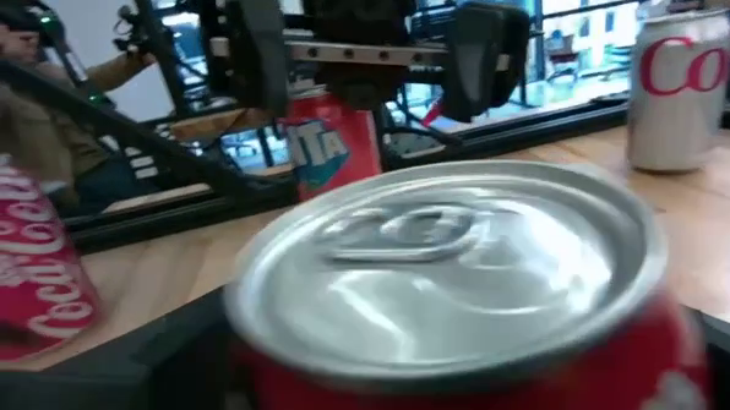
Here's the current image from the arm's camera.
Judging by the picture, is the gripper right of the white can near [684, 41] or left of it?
Left.
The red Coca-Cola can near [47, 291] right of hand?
No.
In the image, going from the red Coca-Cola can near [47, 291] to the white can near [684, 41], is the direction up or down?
Up.
